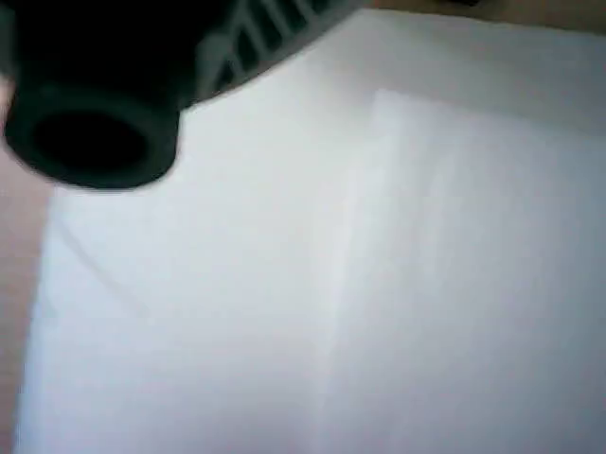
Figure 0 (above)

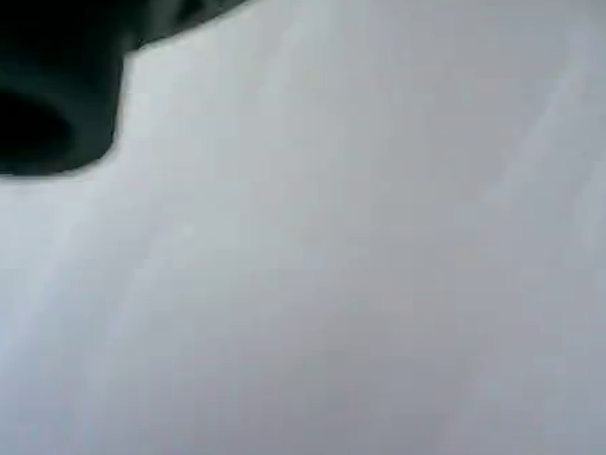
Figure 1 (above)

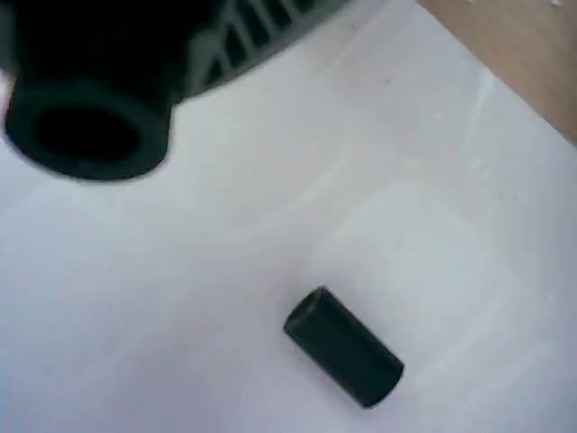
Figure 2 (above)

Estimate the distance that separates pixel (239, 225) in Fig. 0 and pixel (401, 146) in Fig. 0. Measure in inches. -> Roughly 3.7 inches
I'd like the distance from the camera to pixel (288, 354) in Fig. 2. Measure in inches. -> Roughly 10.4 inches
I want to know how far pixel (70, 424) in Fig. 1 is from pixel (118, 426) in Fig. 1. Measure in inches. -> Roughly 0.8 inches
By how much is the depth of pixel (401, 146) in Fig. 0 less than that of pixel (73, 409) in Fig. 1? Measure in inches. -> 1.4 inches
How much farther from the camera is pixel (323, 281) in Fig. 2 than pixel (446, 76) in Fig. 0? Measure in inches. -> 2.1 inches
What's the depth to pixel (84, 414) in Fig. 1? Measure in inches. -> Roughly 10.2 inches
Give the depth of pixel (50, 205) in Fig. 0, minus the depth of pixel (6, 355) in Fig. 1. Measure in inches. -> -1.5 inches
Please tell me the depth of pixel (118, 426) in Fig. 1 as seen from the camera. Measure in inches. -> Roughly 10.2 inches
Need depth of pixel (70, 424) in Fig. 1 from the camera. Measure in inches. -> Roughly 10.2 inches
